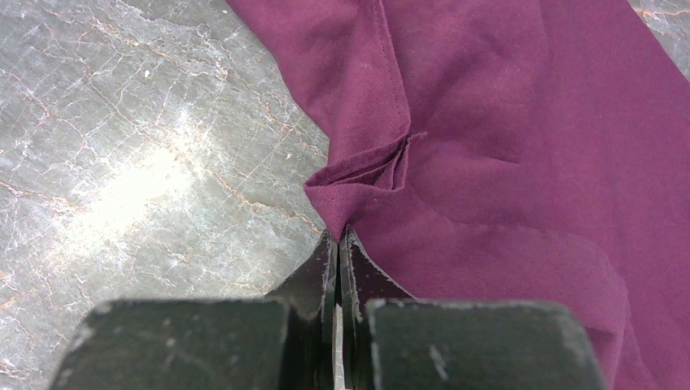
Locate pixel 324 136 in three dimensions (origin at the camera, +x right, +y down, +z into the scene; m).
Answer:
(-0.014, -0.046, 0.266)

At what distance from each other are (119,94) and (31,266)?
5.12 inches

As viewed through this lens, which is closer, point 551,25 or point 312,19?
point 312,19

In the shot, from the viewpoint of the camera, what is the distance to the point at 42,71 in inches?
9.60

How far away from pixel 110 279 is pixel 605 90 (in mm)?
417

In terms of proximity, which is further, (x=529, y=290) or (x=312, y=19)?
(x=529, y=290)

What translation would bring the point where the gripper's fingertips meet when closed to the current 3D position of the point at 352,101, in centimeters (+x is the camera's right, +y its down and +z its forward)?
(0.6, -6.5, 3.0)

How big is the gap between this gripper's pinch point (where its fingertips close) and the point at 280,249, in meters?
0.12

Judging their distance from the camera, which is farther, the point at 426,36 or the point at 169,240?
the point at 169,240

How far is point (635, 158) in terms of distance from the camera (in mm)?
298

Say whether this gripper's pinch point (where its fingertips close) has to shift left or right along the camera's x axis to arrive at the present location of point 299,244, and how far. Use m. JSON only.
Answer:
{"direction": "left", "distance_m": 0.031}

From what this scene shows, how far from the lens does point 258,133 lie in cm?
26.0

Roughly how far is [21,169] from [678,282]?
0.51 m

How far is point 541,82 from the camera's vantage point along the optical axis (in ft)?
0.93

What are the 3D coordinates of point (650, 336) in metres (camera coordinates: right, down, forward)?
(0.251, 0.115, 0.285)

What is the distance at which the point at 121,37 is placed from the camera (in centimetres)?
25.3

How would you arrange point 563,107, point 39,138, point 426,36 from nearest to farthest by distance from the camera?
1. point 426,36
2. point 39,138
3. point 563,107

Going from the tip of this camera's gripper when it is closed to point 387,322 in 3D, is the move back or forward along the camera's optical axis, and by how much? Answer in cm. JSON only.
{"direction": "back", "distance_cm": 11.7}

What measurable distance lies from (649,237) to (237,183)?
1.117 ft

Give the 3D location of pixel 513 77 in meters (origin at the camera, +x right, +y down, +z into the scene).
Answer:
(0.118, -0.082, 0.242)

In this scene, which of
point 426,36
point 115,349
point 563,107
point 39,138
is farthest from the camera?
point 563,107

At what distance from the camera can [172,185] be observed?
9.80 inches

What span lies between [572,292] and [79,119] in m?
0.38

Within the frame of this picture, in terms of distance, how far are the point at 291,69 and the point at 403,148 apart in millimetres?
118

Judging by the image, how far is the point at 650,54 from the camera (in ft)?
1.01

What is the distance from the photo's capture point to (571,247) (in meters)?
0.28

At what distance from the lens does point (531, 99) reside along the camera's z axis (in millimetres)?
261
